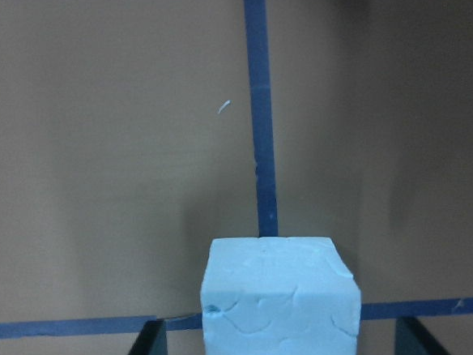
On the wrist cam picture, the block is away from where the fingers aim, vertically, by 2 centimeters up.
